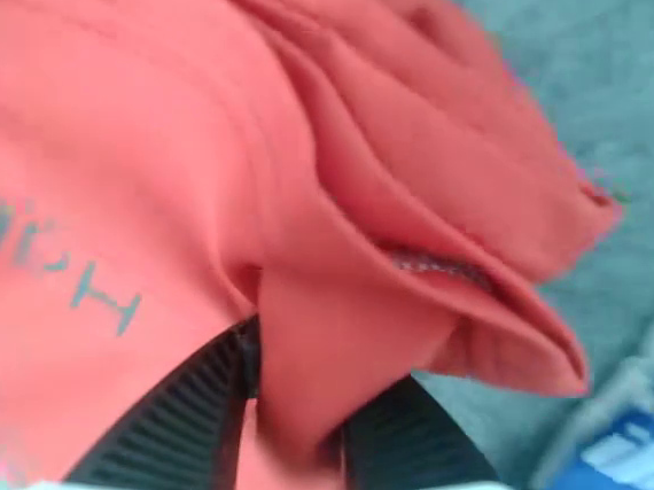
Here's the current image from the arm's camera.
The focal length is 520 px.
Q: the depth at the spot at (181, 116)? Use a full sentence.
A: The depth of the spot at (181, 116) is 12.3 centimeters.
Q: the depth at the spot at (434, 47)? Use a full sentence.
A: The depth of the spot at (434, 47) is 10.8 centimeters.
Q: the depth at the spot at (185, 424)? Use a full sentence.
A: The depth of the spot at (185, 424) is 9.2 centimeters.
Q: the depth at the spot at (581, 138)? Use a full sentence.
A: The depth of the spot at (581, 138) is 12.2 centimeters.
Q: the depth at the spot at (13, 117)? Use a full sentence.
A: The depth of the spot at (13, 117) is 12.4 centimeters.
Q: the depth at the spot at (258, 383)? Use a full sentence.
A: The depth of the spot at (258, 383) is 11.6 centimeters.
